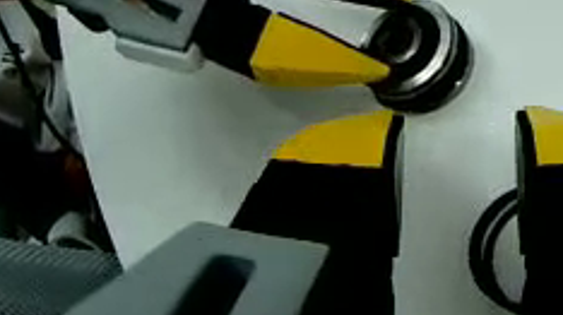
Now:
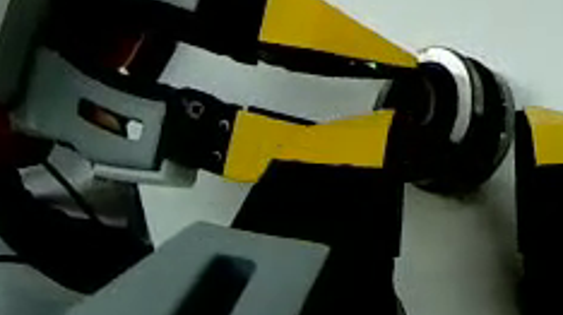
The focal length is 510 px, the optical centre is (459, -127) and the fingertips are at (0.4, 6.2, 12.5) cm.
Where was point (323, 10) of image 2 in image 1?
out of view
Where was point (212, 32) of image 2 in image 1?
out of view
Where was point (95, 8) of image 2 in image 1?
out of view
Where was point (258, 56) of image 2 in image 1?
out of view
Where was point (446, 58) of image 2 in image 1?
[435, 10]
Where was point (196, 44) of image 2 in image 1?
out of view
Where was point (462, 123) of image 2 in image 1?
[437, 61]
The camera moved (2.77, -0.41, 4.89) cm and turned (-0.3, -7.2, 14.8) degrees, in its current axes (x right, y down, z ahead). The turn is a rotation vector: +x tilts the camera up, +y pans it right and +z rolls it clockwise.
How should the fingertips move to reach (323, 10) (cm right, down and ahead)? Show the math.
Same point in image 1: out of view, so can't triangulate
Estimated depth ≈ 13.8 cm
Right of the camera ≈ -3.9 cm
Down from the camera ≈ 3.9 cm
From the fingertips = (right, down, depth) - fingertips = (-3.9, 3.9, 13.8) - (0.4, 6.2, 12.5) = (-4.3, -2.3, 1.3) cm
Between the fingers? no
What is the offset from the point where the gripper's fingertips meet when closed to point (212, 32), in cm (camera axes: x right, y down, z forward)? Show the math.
Same point in image 1: out of view, so can't triangulate
Estimated depth ≈ 13.5 cm
Right of the camera ≈ -7.4 cm
Down from the camera ≈ 4.8 cm
From the fingertips = (right, down, depth) - fingertips = (-7.4, 4.8, 13.5) - (0.4, 6.2, 12.5) = (-7.8, -1.4, 1.0) cm
Between the fingers? no
